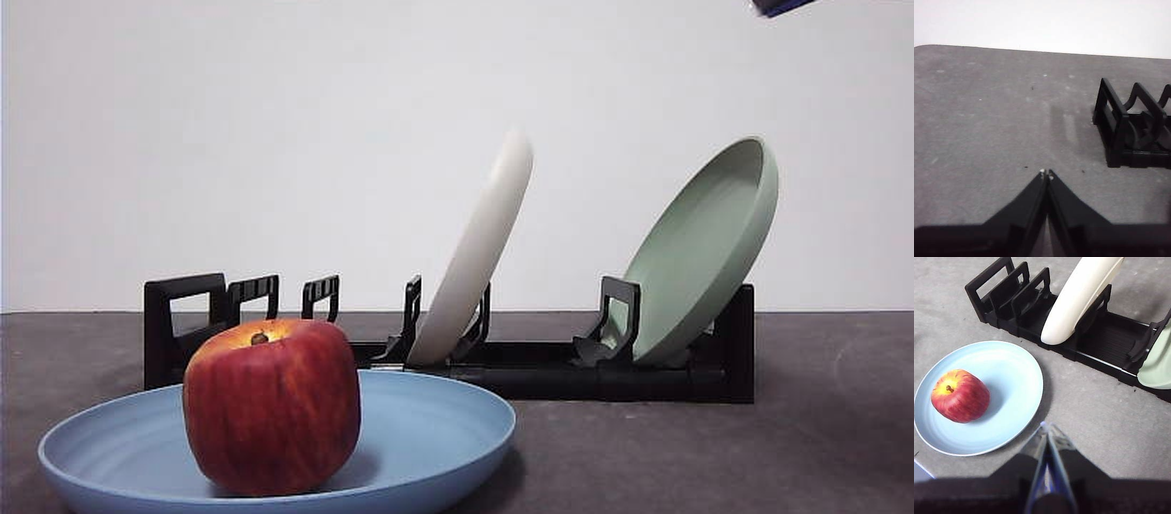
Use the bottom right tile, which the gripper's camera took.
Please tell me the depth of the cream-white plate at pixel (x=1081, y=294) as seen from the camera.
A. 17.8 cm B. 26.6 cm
B.
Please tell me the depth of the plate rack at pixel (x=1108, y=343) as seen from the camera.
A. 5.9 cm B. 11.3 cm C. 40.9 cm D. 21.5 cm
C.
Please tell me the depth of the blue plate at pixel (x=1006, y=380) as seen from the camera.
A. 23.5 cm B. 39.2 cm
B.
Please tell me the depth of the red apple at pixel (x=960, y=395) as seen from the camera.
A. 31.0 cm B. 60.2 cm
A.
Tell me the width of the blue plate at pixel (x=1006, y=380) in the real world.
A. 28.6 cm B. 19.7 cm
B.
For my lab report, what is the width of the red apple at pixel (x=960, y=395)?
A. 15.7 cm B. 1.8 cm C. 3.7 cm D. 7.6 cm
D.
